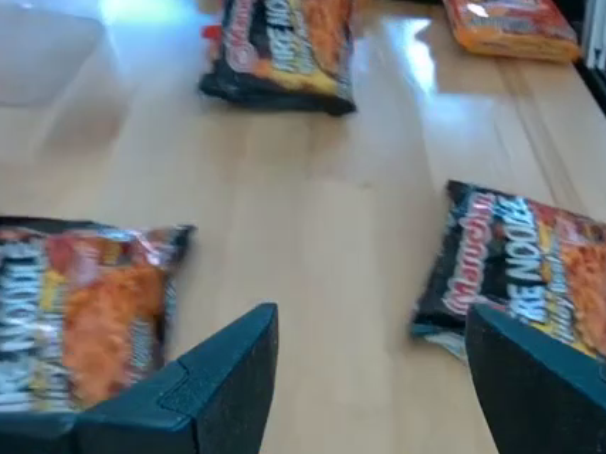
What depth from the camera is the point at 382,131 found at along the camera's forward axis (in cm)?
37.6

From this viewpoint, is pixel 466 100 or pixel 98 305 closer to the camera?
pixel 98 305

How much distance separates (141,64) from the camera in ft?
1.35

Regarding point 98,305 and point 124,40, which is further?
point 124,40

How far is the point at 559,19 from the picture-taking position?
46.3 centimetres

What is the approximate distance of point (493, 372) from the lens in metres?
0.09

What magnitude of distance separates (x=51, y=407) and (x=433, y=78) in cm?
39.6

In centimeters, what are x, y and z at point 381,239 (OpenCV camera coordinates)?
(5.2, 0.8, 30.1)

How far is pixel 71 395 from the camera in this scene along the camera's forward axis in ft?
0.62

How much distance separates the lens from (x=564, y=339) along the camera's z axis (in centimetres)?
22.0

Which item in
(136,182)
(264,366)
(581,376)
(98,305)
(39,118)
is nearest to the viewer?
(581,376)

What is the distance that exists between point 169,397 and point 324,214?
0.830 feet

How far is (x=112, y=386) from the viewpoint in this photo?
19.2 cm

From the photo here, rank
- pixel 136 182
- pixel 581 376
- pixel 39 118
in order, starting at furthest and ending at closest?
pixel 39 118
pixel 136 182
pixel 581 376

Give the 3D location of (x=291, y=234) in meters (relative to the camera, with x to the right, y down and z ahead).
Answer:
(-0.007, 0.005, 0.299)

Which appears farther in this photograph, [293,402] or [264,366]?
[293,402]

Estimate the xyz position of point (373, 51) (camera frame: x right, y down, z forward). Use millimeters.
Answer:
(71, -173, 454)

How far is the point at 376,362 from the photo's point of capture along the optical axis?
24.4cm

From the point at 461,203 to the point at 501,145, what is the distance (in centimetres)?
11.7

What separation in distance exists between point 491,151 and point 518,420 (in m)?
0.33

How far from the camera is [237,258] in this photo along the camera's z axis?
0.929ft

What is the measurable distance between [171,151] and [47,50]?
174mm

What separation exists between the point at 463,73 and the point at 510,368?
419 millimetres
